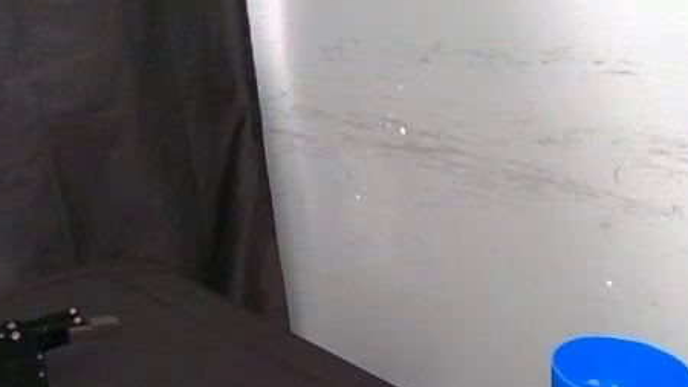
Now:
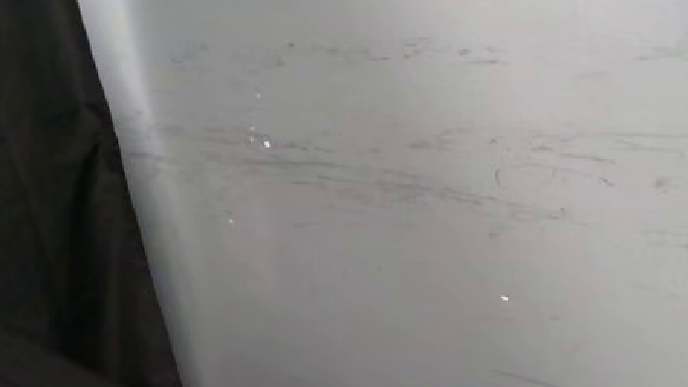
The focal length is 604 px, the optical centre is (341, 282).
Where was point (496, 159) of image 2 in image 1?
[617, 159]
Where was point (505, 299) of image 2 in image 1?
[609, 283]
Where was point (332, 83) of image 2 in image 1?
[472, 80]
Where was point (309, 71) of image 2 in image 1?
[451, 68]
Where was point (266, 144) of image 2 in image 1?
[402, 130]
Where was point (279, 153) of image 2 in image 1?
[412, 139]
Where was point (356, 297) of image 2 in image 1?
[468, 272]
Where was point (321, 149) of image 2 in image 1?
[453, 138]
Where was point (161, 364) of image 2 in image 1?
[277, 318]
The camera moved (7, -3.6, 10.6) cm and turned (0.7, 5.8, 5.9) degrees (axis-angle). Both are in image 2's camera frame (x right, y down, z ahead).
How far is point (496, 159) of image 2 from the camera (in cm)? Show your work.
In image 1: (617, 159)
Lens distortion: small
Corrected for the turn = (617, 159) rotated by (-0.7, -5.8, -5.9) degrees = (533, 148)
Shift in x = 533 - 496 = 37 px
Pixels from centre = 533 - 341 = 192 px
Depth = (focal length * move right - pixels from centre * move ahead) / shift = (604 * 7 - 192 * 10.6) / 37 = (4228 - 2035.2) / 37 = 2192.8 / 37 = 59.3 cm
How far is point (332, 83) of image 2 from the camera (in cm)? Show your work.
In image 1: (472, 80)
Lens distortion: small
Corrected for the turn = (472, 80) rotated by (-0.7, -5.8, -5.9) degrees = (388, 82)
Shift in x = 388 - 332 = 56 px
Pixels from centre = 388 - 341 = 47 px
Depth = (focal length * move right - pixels from centre * move ahead) / shift = (604 * 7 - 47 * 10.6) / 56 = (4228 - 498.2) / 56 = 3729.8 / 56 = 66.6 cm
